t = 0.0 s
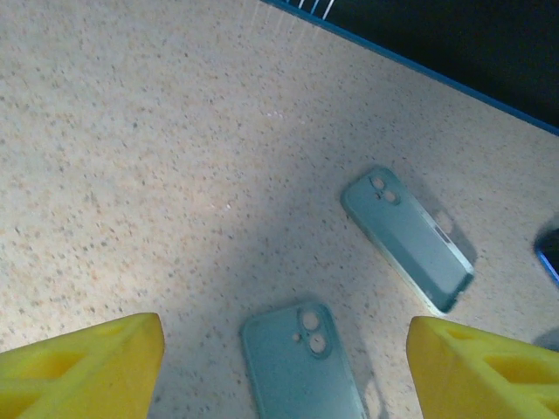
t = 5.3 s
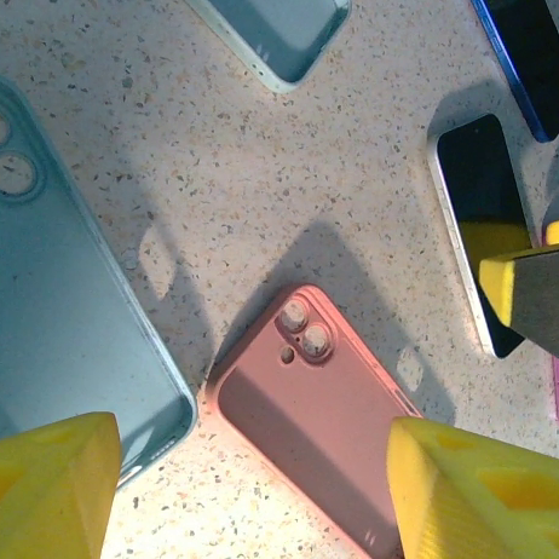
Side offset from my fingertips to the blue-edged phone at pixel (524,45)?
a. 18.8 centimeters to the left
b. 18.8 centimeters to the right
b
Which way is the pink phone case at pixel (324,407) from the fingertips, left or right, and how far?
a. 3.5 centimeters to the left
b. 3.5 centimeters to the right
b
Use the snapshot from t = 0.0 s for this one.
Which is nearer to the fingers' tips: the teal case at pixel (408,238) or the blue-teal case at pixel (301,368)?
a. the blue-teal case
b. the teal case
a
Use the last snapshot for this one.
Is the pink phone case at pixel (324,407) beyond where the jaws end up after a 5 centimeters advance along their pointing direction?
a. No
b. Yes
b
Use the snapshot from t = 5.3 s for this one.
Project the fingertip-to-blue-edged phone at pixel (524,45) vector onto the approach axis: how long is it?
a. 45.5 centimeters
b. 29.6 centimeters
b
